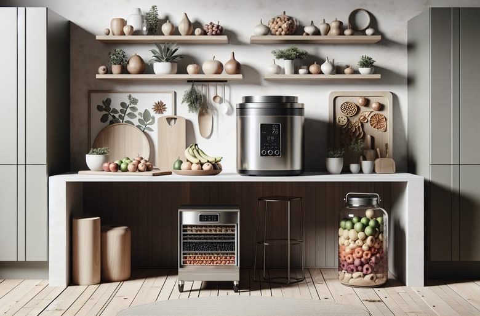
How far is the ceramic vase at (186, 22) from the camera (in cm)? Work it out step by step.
Edge pixels: (185, 12), (185, 35)
Physical span ≈ 17.3 cm
Span in pixels = 35 − 12 = 23 px
Focal length ≈ 570 px
Distance from the camera = focal length × physical span / span in pixels = 570 × 17.3 / 23 = 428.7 cm
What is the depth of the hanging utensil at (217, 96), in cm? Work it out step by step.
Edge pixels: (222, 83), (220, 104)
Physical span ≈ 16.8 cm
Span in pixels = √((222 − 220)² + (104 − 83)²) = 21 px
Distance from the camera = focal length × physical span / span in pixels = 570 × 16.8 / 21 = 456.0 cm
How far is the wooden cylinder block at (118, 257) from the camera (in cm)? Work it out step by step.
Edge pixels: (116, 226), (116, 281)
Physical span ≈ 38.7 cm
Span in pixels = 281 − 226 = 55 px
Distance from the camera = focal length × physical span / span in pixels = 570 × 38.7 / 55 = 401.1 cm
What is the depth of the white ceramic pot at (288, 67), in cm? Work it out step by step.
Edge pixels: (289, 59), (289, 74)
Physical span ≈ 11.8 cm
Span in pixels = 74 − 59 = 15 px
Distance from the camera = focal length × physical span / span in pixels = 570 × 11.8 / 15 = 448.4 cm
